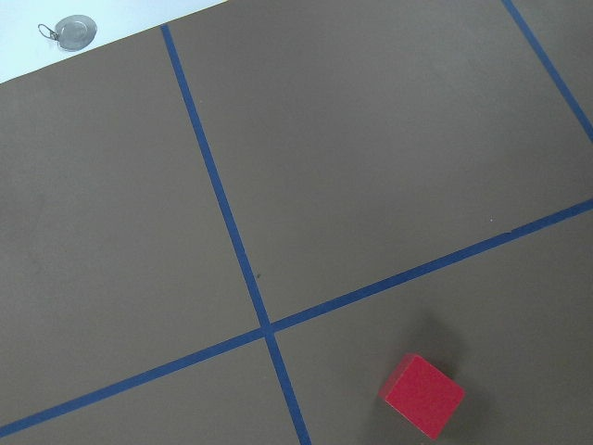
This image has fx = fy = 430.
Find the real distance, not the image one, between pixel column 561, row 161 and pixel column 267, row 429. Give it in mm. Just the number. 413
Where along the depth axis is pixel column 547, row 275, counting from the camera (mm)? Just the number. 432
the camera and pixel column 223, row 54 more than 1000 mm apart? no
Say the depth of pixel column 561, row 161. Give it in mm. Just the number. 462
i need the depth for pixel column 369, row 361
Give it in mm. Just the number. 423
